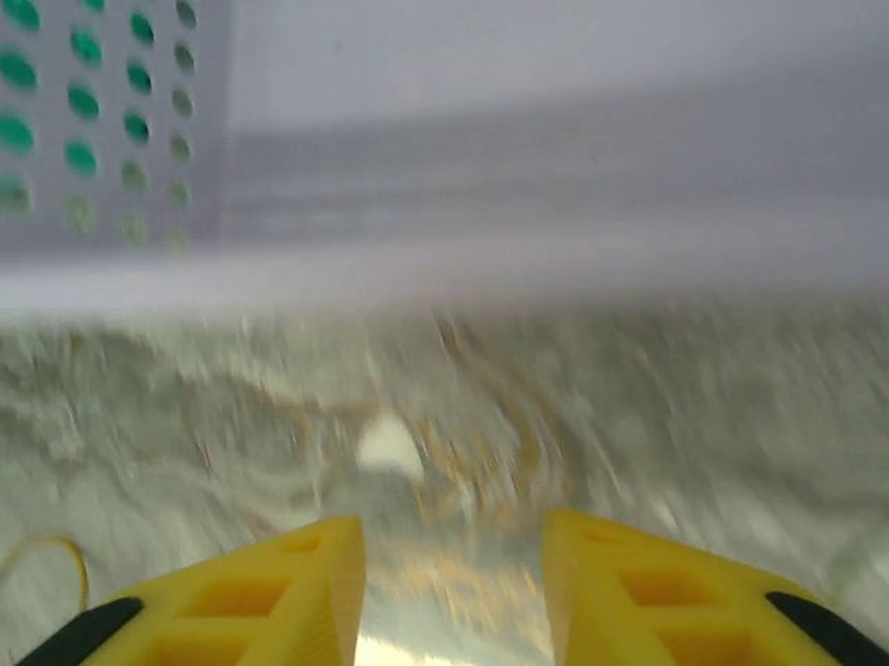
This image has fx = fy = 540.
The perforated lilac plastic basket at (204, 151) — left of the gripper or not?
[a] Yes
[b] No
a
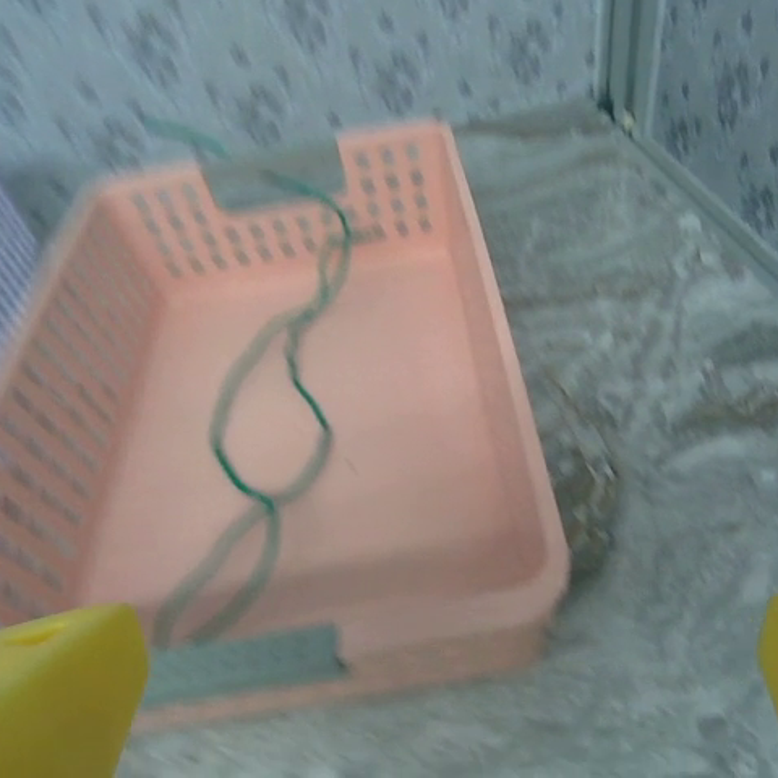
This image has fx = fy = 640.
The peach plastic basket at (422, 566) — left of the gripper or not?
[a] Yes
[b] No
a
